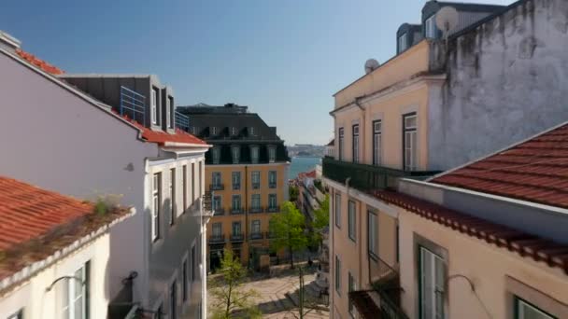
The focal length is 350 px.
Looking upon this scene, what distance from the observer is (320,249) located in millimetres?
39469

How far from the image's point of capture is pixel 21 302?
369 cm

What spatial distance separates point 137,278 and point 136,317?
869 mm

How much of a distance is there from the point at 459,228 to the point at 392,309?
3.61m

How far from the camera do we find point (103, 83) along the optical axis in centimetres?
1056

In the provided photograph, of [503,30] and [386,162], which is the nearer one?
[503,30]

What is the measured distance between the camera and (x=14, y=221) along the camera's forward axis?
4.00 metres

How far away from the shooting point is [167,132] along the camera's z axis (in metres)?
12.9

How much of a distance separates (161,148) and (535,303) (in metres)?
7.80

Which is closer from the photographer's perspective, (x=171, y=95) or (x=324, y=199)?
(x=171, y=95)

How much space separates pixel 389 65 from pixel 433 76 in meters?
2.51

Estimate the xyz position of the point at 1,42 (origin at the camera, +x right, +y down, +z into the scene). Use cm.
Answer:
(-704, -292, 875)

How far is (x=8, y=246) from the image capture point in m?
3.37

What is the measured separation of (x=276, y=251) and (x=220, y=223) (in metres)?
7.52

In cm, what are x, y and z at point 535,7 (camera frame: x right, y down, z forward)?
(625, -377, 872)

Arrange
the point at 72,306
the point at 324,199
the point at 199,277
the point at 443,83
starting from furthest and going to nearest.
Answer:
the point at 324,199 → the point at 199,277 → the point at 443,83 → the point at 72,306

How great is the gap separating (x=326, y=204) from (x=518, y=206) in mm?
37145

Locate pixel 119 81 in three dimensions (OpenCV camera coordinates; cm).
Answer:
(-504, -239, 1074)

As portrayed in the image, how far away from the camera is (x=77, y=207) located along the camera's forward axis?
521 cm

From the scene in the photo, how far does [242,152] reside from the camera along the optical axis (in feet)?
141

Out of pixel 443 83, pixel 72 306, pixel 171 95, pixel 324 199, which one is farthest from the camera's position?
pixel 324 199

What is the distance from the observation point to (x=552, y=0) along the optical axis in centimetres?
858

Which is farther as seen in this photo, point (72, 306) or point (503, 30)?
point (503, 30)
